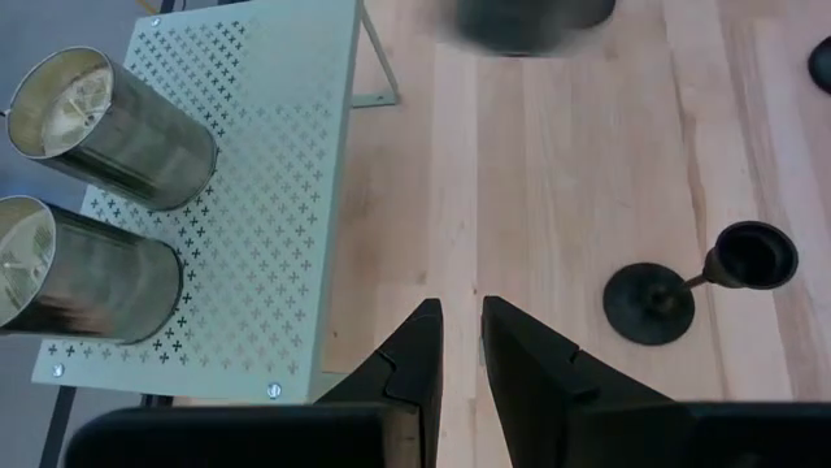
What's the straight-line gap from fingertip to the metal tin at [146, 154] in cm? I'd put it at 24.7 cm.
